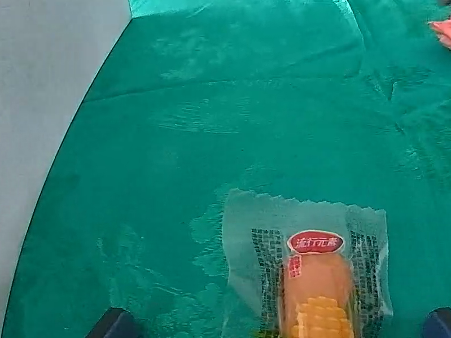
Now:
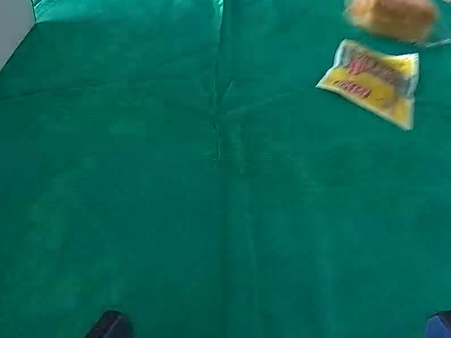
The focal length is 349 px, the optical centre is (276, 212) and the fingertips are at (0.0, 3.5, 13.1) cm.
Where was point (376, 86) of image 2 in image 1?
out of view
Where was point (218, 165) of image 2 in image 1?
[420, 175]
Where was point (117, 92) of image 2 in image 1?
[262, 90]
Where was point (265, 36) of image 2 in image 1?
[403, 36]
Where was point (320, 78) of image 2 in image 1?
out of view
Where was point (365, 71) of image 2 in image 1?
out of view
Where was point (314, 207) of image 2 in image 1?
out of view
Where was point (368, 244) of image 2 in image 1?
out of view
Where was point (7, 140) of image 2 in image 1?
[134, 143]
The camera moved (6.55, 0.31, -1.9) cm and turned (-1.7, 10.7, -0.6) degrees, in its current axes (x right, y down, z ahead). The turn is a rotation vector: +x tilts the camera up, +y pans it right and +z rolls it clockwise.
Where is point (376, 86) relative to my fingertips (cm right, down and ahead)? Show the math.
Match in image 1: out of view, so can't triangulate
Depth by eye ≈ 23.7 cm
Right of the camera ≈ 7.3 cm
Down from the camera ≈ -9.3 cm
From the fingertips = (right, down, depth) − fingertips = (7.3, -9.3, 23.7) − (0.0, 3.5, 13.1) = (7.3, -12.8, 10.6) cm
Between the fingers? no
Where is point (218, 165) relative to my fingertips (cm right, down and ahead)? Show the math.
Match in image 1: (420, 175)
Lens distortion: significant, but it mostly cancels in the depth
Without the rotation = (420, 175) rotated by (1.7, -10.7, 0.6) degrees = (349, 168)
Disparity in x = 349 − 218 = 131 px
Pixels from centre = 349 − 276 = 73 px
Depth = (focal length × move right − pixels from centre × move ahead) ÷ disparity = (349 × 6.55 − 73 × (-1.9)) ÷ 131 = (2285.95 − (-138.7)) ÷ 131 = 2424.65 ÷ 131 = 18.5 cm
Right of the camera = (x − centre x) × depth ÷ focal length = (218 − 276) × 18.5 ÷ 349 = -3.1 cm
Down from the camera = (y − centre y) × depth ÷ focal length = (165 − 212) × 18.5 ÷ 349 = -2.5 cm
From the fingertips = (right, down, depth) − fingertips = (-3.1, -2.5, 18.5) − (0.0, 3.5, 13.1) = (-3.1, -6.0, 5.4) cm
Between the fingers? no
